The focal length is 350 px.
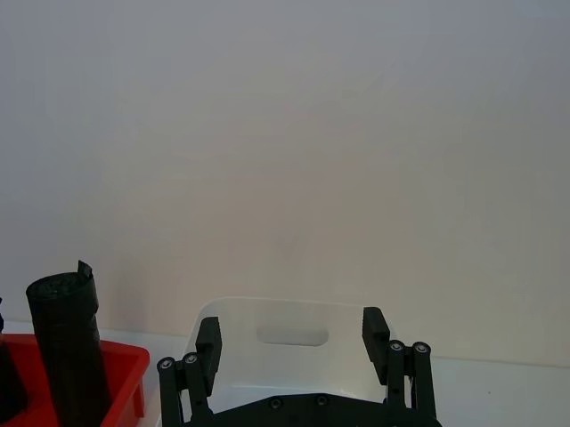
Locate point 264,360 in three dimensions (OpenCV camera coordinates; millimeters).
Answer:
(-21, 166, 396)

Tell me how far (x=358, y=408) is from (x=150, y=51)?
34.8cm

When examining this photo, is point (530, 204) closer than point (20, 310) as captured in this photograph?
Yes

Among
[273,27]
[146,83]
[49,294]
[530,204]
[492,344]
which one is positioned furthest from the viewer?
[492,344]

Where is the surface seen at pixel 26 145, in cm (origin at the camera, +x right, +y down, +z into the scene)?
(-27.7, -7.4, 37.5)

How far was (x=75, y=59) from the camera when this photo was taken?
1.115ft

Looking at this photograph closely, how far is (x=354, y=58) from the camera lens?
0.330 metres

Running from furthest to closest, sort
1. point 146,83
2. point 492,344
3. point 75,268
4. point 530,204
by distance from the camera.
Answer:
1. point 492,344
2. point 75,268
3. point 530,204
4. point 146,83

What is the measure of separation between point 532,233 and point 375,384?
246 millimetres

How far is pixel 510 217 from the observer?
38.9 cm

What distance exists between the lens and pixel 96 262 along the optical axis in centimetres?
43.1

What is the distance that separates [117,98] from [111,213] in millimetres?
131

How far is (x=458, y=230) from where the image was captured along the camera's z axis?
39.8 cm

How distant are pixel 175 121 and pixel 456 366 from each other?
464 millimetres

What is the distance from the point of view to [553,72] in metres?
0.327

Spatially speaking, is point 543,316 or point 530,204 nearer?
point 530,204

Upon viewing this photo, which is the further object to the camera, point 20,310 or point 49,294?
point 20,310

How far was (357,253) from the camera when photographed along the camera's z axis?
0.415m

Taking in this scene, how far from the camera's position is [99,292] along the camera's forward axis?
0.450 meters

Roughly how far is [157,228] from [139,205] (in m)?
0.032

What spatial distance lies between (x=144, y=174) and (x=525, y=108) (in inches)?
15.61

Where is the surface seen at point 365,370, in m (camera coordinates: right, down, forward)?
(0.091, 0.172, 0.382)

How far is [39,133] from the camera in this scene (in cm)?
36.9
